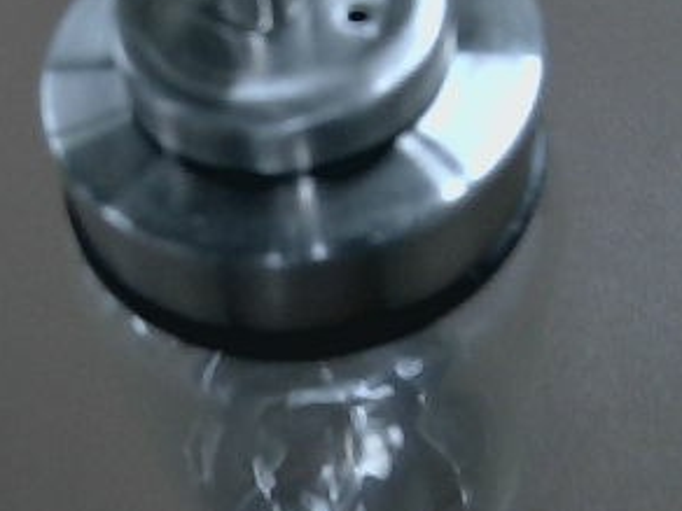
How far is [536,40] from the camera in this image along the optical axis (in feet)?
0.38

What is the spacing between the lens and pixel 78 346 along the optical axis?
0.920 ft

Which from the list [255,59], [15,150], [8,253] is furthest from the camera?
[15,150]

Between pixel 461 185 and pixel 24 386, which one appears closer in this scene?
pixel 461 185

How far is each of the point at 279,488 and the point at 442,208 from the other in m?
0.05

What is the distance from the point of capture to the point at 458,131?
109mm

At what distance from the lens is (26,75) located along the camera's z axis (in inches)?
13.15

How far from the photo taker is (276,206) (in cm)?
10.5

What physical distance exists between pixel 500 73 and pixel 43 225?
8.47 inches

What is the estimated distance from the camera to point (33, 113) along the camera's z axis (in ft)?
1.07

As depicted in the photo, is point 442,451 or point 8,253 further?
point 8,253

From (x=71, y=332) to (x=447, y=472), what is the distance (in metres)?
0.16

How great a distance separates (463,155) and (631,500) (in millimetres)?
168

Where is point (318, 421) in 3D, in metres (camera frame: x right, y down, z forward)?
(-0.003, 0.020, 0.130)

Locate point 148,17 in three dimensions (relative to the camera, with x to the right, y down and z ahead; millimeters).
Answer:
(-19, -23, 104)

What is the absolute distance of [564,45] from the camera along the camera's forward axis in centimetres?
32.9

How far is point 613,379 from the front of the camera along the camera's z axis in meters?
0.27

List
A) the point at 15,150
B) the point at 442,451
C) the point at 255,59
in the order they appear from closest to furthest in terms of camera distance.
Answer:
the point at 255,59 < the point at 442,451 < the point at 15,150

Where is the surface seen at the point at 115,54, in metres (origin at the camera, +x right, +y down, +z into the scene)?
(-0.023, -0.020, 0.109)

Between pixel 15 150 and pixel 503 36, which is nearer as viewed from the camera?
pixel 503 36

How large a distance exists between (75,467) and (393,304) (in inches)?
6.80

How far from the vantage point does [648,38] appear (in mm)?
328

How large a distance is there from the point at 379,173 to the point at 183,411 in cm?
4.3
